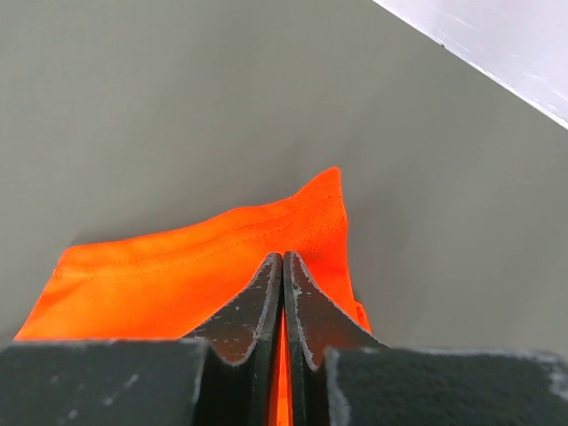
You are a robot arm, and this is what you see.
> Estimate the camera's range to pixel (510, 6). I need it in centimetres. No need to be exact. Return JSON.
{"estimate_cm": 18}
> If I'm looking through this camera, how far away is pixel (538, 111)? I need it in centimetres. No need to be exact. Return JSON.
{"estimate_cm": 23}
> What's the distance to pixel (110, 324) from the camera position? I need it in centimetres. No need to be exact. Return JSON.
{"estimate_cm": 20}
> Quick one: depth of pixel (107, 33)? I need it in centimetres. No need to be exact. Return JSON.
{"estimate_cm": 22}
> I need to know: is pixel (301, 114) over 40 centimeters from the camera? Return JSON.
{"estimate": false}
> Find the distance between pixel (93, 130) and the camera. I need it in centimetres. No need to be exact. Return JSON.
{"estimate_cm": 22}
